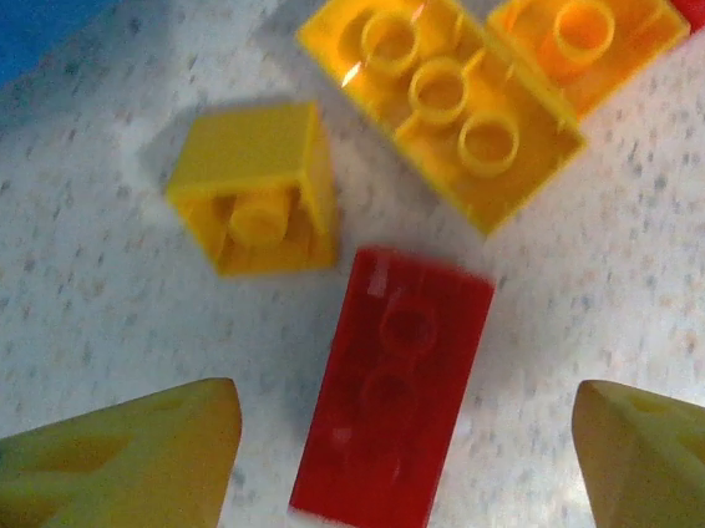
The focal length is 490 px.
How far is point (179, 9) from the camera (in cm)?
13.4
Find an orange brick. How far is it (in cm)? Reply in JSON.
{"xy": [584, 24], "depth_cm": 10.8}
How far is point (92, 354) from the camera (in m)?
0.137
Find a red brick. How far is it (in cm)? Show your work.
Pixel: (395, 391)
Edges: (325, 375), (458, 411)
Size in the image = sqrt((458 - 325)^2 + (411 - 375)^2) = 138 px
True size ≈ 3.1 cm
Distance from the camera = focal length * true size / size in the image = 490 * 3.1 / 138 = 11.0 cm
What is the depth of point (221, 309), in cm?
13.5
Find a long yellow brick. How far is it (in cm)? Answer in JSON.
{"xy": [441, 92], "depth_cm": 11.1}
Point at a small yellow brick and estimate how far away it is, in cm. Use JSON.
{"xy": [254, 186], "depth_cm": 10.4}
